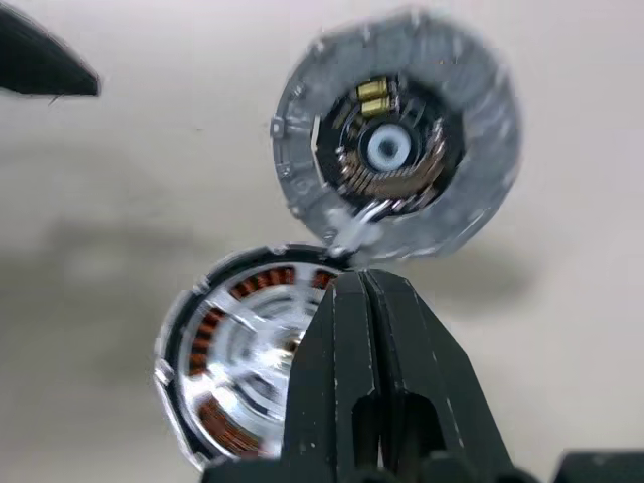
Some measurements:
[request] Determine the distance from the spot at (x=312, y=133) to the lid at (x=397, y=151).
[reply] 32 mm
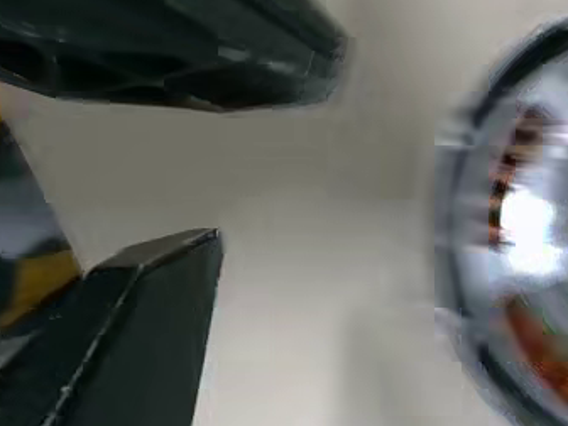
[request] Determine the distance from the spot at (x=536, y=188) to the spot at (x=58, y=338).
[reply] 92 mm
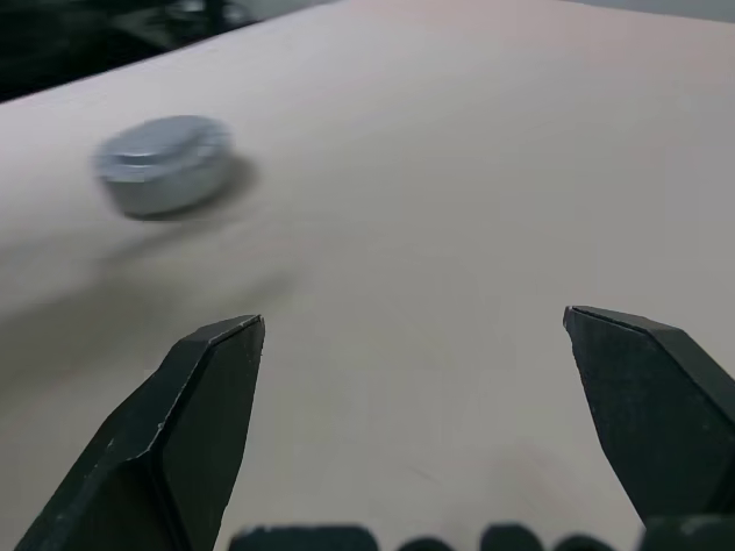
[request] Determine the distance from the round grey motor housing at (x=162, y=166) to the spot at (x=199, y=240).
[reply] 61 mm
